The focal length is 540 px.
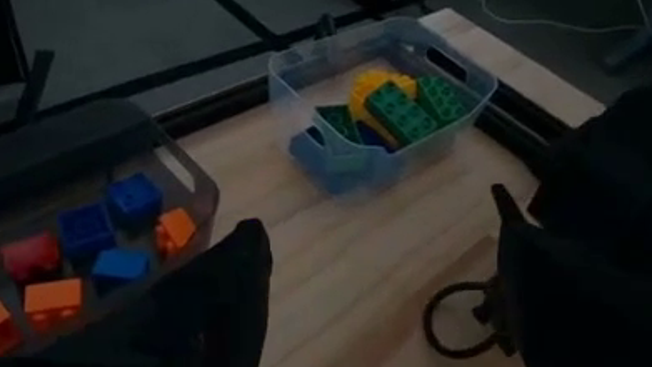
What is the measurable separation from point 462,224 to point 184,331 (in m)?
0.449

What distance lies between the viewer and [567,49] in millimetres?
2451

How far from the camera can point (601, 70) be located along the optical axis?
2.368 metres

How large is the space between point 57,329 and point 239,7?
2064 mm

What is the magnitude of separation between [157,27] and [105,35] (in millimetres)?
189

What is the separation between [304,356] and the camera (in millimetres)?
382

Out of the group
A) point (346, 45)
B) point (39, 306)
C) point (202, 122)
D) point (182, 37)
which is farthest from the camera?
point (182, 37)

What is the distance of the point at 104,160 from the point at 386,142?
0.796ft

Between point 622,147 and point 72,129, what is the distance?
1.195 ft

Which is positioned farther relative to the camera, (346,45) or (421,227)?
(346,45)

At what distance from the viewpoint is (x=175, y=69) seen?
6.163ft

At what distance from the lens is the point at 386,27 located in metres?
0.615

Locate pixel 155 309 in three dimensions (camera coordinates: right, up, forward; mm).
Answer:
(-21, -16, 69)

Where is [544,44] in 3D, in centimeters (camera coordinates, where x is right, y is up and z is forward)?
(101.9, 64.9, 245.4)

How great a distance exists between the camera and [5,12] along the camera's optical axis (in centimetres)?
143.8

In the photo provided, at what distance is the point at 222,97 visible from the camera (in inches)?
20.95

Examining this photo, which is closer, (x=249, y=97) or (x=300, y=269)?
(x=300, y=269)

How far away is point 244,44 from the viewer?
205.1cm

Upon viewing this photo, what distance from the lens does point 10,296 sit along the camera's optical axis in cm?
37.3

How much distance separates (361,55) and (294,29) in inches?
64.70

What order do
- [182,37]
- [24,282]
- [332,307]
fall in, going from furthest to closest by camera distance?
1. [182,37]
2. [332,307]
3. [24,282]

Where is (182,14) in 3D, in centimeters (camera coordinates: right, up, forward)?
(-56.6, 66.9, 211.3)

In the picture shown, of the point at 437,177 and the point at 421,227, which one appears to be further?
the point at 437,177
